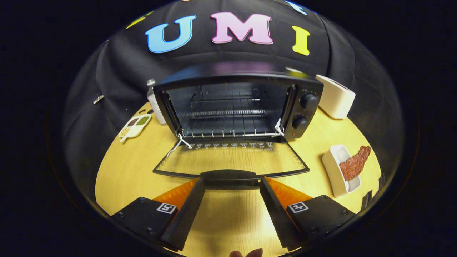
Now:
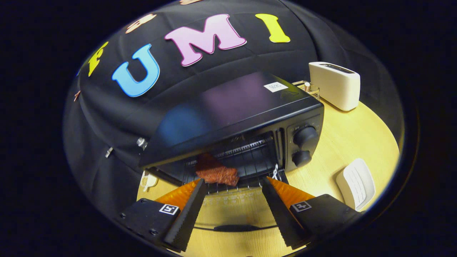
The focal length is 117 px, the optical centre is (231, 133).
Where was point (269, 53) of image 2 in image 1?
[285, 58]
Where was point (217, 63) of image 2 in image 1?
[240, 50]
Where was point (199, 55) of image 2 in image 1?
[230, 38]
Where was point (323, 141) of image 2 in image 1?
[312, 130]
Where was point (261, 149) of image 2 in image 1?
[262, 117]
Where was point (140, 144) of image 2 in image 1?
[148, 84]
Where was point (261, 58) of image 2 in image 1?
[278, 59]
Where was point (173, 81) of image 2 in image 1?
[196, 51]
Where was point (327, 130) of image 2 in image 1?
[315, 123]
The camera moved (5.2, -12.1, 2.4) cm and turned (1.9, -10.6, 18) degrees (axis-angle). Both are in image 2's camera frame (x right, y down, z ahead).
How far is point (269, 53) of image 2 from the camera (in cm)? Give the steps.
In image 1: (285, 58)
Lens distortion: too large to triangulate
Estimated depth ≈ 46.6 cm
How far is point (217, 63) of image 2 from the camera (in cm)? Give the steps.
In image 1: (240, 50)
Lens distortion: too large to triangulate
Estimated depth ≈ 48.2 cm
